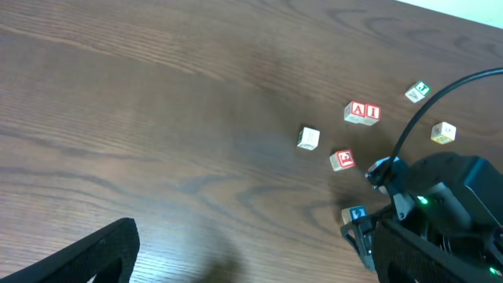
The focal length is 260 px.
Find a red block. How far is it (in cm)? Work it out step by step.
Pixel: (342, 159)
Opposite edges: (331, 163), (352, 156)
Span in the image = sqrt((352 - 331)**2 + (163 - 156)**2) = 22 px
Real span ~ 3.8 cm
Distance = focal length * real span / span in the image = 260 * 3.8 / 22 = 44.9 cm
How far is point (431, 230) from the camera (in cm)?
24.2
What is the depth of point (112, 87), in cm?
46.6
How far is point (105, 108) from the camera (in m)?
0.453
